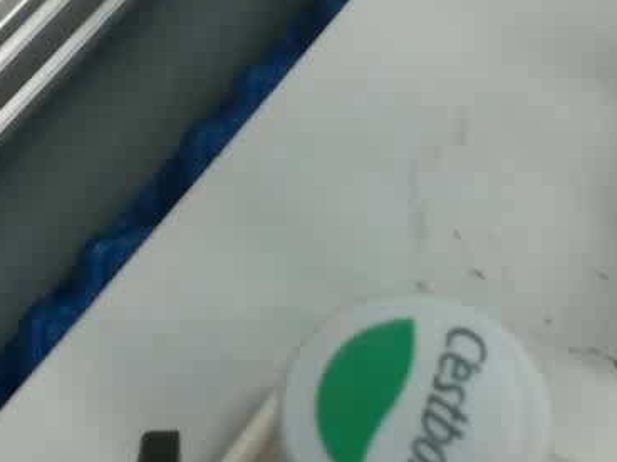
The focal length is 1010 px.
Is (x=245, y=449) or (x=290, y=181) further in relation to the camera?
(x=290, y=181)

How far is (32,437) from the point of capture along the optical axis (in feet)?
1.030

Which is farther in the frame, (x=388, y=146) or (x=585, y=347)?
(x=388, y=146)

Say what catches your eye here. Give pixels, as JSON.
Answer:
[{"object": "green-and-white cap", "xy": [418, 439]}]

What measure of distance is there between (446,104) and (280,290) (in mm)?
96

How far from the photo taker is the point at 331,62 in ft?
1.268

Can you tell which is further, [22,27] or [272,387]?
[22,27]

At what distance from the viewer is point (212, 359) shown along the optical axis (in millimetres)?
327

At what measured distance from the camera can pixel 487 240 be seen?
34.8 cm

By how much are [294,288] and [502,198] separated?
0.259 ft

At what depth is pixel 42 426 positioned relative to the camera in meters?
0.316

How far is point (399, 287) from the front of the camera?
1.113ft

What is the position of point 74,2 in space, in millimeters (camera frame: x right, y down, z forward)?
(-111, -109, 482)

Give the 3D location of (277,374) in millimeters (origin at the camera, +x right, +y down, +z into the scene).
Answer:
(-10, 46, 323)

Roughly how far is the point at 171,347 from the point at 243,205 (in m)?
0.059

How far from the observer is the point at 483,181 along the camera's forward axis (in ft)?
1.179

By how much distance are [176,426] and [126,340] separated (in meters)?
0.035

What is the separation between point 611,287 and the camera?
33.8 cm
